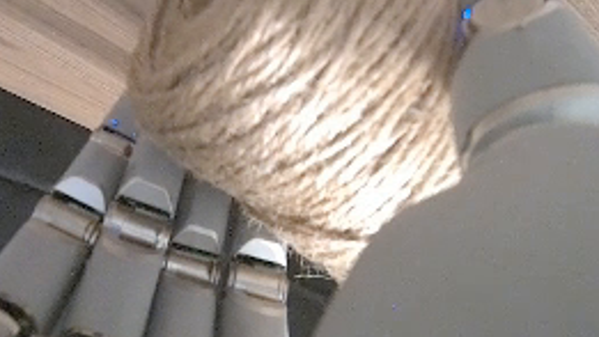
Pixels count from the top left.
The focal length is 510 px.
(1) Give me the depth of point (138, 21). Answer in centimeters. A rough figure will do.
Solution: 38 centimeters
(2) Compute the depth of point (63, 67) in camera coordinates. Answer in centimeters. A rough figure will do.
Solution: 45 centimeters
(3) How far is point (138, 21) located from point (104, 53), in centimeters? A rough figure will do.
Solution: 6 centimeters
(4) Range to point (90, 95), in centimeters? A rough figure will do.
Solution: 48 centimeters
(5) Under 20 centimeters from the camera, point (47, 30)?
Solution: no
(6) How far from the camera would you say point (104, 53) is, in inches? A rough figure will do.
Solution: 17 inches
